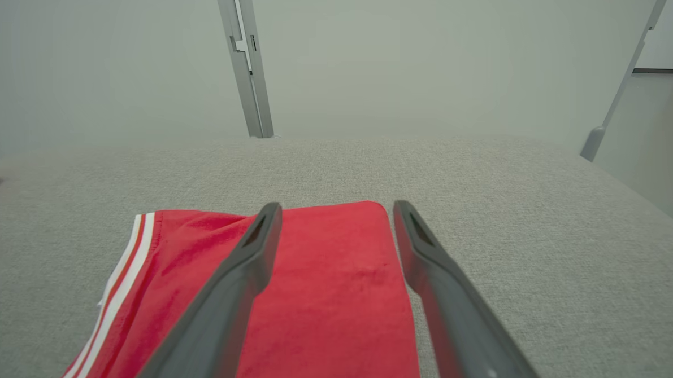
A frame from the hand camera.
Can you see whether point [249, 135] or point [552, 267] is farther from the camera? Point [249, 135]
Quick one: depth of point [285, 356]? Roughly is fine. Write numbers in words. Fifteen centimetres
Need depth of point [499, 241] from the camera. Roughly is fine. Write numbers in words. Twenty-five centimetres
